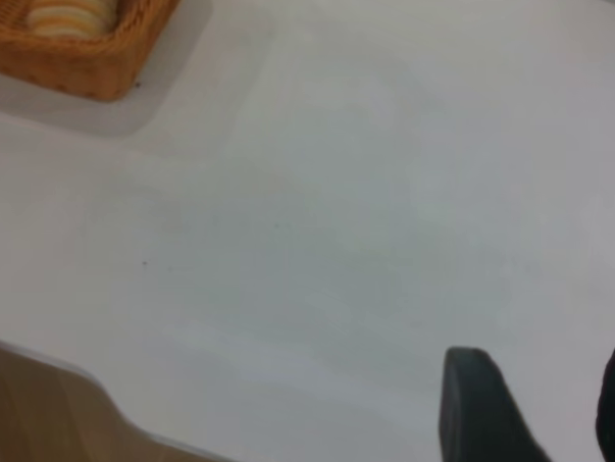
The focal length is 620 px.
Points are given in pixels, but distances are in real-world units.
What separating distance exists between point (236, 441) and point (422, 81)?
371mm

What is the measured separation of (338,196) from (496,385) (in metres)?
0.404

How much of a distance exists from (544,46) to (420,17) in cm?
13.0

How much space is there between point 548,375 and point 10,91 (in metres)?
0.473

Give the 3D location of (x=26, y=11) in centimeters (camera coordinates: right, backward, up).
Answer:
(-24.0, -53.3, 18.7)

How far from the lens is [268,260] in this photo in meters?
0.467

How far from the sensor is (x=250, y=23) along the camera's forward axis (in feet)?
1.941

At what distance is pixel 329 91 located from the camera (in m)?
0.565

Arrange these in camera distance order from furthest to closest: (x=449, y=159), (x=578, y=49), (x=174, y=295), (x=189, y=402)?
(x=578, y=49) > (x=449, y=159) > (x=174, y=295) > (x=189, y=402)

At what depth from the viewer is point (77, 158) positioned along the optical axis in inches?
19.09

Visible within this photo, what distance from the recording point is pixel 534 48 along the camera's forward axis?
641 millimetres

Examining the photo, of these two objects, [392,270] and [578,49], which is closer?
[392,270]

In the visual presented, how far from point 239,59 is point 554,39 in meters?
0.331

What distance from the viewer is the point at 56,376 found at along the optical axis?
0.416m

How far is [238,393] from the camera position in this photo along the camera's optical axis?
0.413 meters

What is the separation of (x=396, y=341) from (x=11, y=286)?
0.271 meters

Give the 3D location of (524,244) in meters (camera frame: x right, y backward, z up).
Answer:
(0.178, -0.514, -0.011)

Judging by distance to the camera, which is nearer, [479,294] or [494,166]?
[479,294]

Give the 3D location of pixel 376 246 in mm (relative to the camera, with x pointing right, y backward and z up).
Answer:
(55, -489, -12)

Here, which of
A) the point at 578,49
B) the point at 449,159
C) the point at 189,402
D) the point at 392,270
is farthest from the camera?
the point at 578,49

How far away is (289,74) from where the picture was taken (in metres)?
0.567

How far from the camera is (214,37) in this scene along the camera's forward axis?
22.66 inches

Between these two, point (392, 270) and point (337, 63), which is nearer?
point (392, 270)
